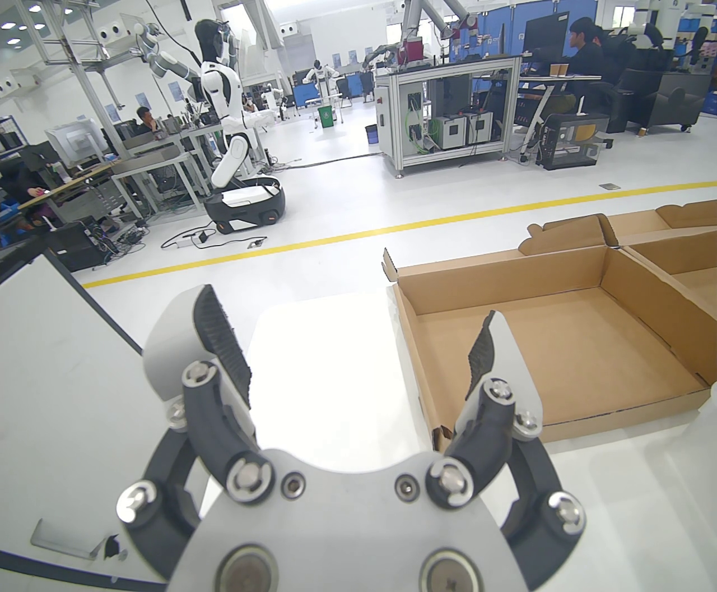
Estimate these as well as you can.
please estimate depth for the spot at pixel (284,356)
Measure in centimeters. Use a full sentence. The camera is separated from the spot at pixel (284,356) by 39.5 cm.
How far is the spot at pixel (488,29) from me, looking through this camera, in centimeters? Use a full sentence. The estimated depth of the spot at pixel (488,29) from the camera is 249.6 cm.
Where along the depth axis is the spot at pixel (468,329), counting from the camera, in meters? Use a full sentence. Along the camera's viewing axis, the spot at pixel (468,329) is 0.372 m out.
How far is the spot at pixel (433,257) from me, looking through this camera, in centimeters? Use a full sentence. In this image, the depth of the spot at pixel (433,257) is roughly 170.6 cm.
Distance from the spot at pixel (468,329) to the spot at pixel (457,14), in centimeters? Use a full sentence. As the crow flies, the spot at pixel (457,14) to the spot at pixel (468,329) is 344.8 cm.
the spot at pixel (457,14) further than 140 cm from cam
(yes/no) yes
